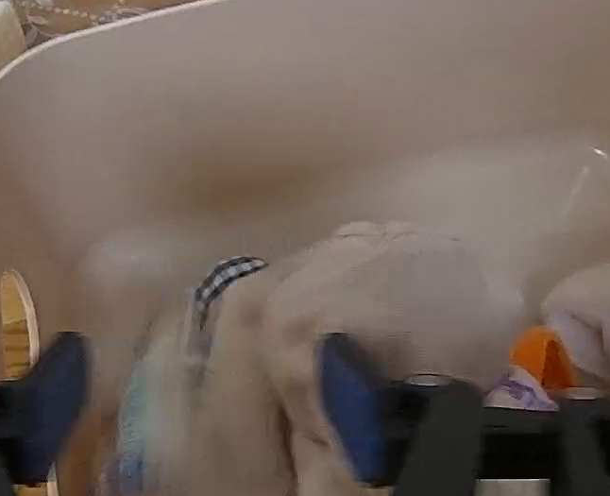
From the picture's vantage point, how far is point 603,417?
0.092m

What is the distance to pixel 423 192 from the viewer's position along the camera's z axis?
0.310 m

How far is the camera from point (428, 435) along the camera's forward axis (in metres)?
0.089

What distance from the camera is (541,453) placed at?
92 mm

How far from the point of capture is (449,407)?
0.320ft
